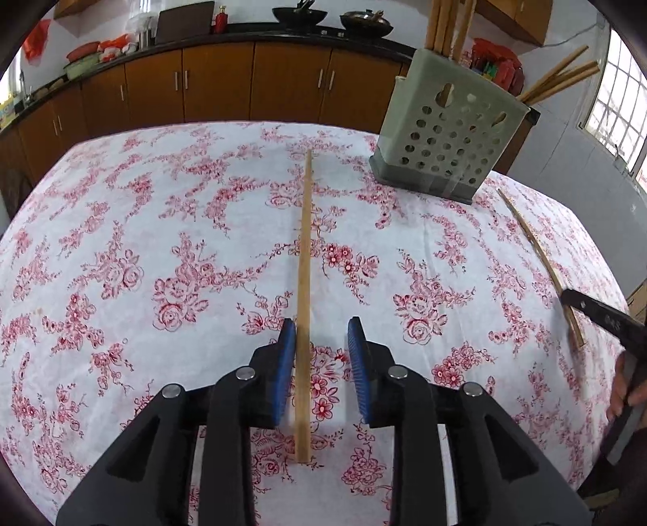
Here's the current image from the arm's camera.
From the lens, pixel column 402, row 80 is about 17 cm away.
The floral desk seen at column 121, row 227 sits 15 cm from the camera.
Between pixel column 182, row 362 and the perforated green holder seen at column 445, row 138, the one lying at greater depth is the perforated green holder seen at column 445, row 138.
Relative to pixel column 342, row 360, pixel column 421, row 103 is further back by 4 cm.
